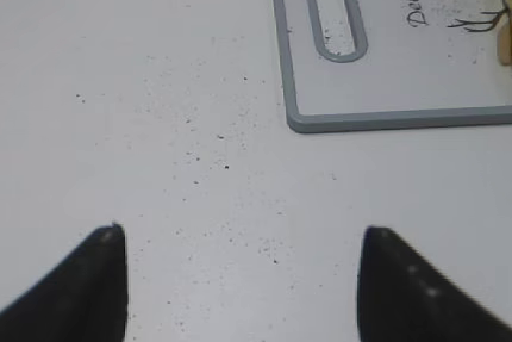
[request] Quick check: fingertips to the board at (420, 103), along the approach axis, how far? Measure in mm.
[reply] 286 mm
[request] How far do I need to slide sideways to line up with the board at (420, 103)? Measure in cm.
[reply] right by 12.8 cm
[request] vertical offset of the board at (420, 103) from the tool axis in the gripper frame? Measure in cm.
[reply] down by 6.3 cm
